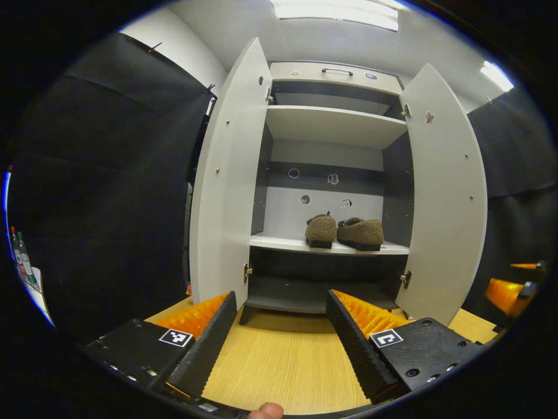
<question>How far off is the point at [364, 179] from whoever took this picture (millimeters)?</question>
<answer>735 millimeters</answer>
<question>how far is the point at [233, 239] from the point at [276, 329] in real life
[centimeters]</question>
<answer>39.0 centimeters</answer>
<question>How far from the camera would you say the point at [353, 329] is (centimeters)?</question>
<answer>8.2 centimeters</answer>
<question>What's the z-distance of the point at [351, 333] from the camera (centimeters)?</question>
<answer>8.3 centimeters</answer>
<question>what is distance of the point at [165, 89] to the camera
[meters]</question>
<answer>0.687 meters</answer>
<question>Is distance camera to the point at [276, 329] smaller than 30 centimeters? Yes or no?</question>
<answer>no</answer>
